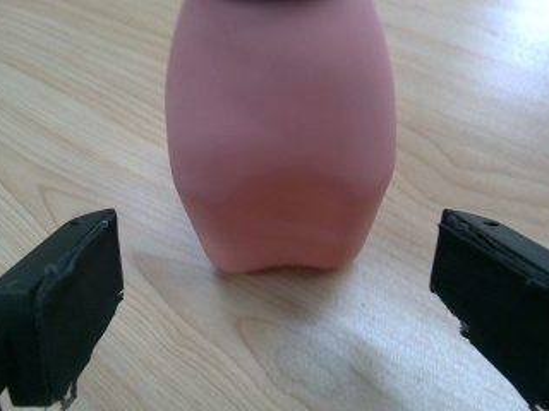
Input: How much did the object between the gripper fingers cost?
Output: Can't tell from the photo
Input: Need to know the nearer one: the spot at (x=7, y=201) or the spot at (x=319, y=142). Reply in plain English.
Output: That would be the spot at (x=319, y=142).
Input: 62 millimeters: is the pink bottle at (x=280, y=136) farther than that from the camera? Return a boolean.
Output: True
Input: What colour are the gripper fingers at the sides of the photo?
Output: Black
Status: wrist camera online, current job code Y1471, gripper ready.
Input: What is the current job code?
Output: The current job code is Y1471.
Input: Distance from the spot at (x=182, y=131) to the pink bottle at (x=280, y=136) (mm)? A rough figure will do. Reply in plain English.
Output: Around 26 millimeters, point to point.
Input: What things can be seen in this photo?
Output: A smooth bottle-like object on a wood-grain surface, with a gripper finger on each side.
